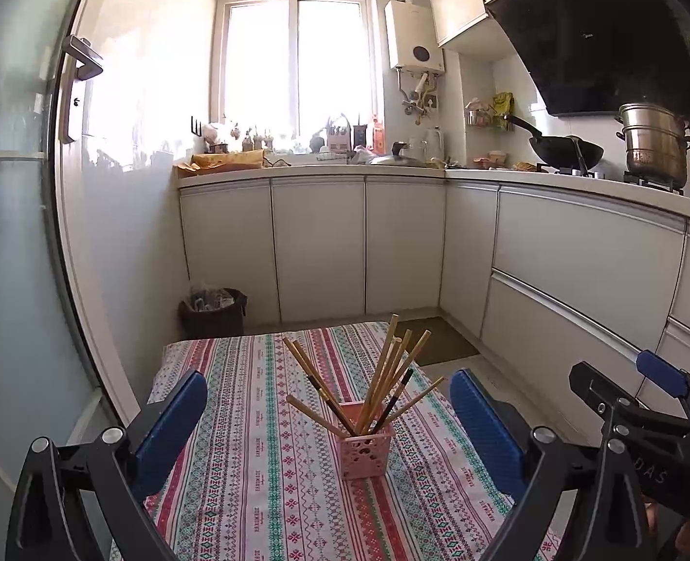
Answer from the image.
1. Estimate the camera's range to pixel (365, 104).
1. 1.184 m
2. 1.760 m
2
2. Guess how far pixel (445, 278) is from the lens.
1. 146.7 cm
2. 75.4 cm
1
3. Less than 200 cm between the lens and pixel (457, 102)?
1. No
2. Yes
2
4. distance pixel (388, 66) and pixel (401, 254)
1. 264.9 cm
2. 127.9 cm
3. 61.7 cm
2
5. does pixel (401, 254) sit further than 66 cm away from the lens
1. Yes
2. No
1
